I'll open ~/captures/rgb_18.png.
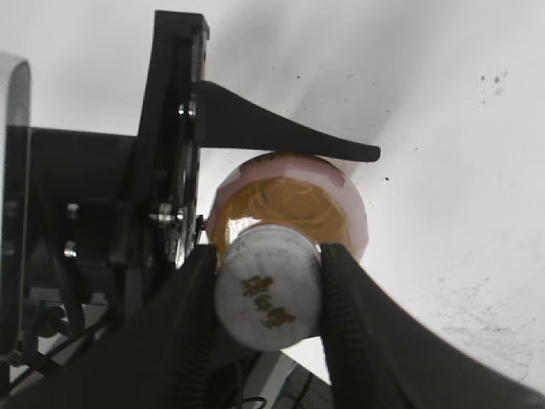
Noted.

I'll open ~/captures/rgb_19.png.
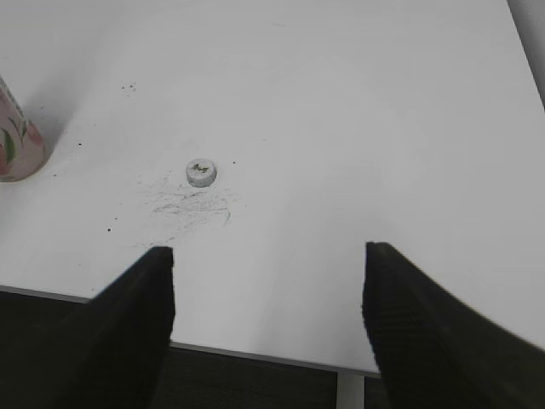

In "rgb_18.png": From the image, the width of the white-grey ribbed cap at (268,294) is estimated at 2.7 cm.
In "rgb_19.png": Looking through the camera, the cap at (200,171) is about 41.9 cm away.
